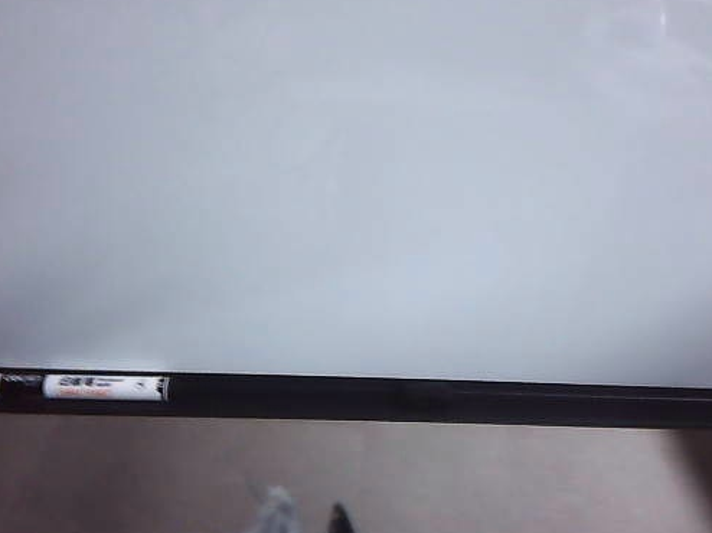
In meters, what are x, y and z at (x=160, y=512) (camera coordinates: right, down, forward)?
(-0.268, 0.338, 0.910)

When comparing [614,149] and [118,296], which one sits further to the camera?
[118,296]

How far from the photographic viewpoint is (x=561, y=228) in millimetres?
394

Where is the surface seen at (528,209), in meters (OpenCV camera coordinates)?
(0.103, -0.034, 0.387)

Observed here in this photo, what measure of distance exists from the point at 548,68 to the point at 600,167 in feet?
0.226

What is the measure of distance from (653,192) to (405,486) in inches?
25.97

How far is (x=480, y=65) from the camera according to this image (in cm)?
34.3

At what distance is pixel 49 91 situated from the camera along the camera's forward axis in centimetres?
35.0

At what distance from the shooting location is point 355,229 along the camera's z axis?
1.287ft

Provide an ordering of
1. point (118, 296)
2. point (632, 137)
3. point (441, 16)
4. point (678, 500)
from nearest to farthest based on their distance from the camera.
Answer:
point (441, 16)
point (632, 137)
point (118, 296)
point (678, 500)

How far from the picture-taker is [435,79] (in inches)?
13.66

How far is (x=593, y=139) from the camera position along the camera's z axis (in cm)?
36.5

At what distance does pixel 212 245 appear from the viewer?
1.304 ft

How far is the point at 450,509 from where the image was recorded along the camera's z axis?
955 millimetres

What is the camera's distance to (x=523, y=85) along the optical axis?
1.144 feet

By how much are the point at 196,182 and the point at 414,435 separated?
1.983 ft

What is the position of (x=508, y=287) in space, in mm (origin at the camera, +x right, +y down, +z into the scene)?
(97, 13, 416)

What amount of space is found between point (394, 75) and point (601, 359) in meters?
0.246

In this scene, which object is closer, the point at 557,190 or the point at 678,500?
the point at 557,190

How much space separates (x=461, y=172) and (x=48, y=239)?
0.811 ft

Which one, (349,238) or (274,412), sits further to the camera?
(274,412)

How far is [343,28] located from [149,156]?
0.424 feet

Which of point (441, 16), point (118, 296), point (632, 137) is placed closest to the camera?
point (441, 16)
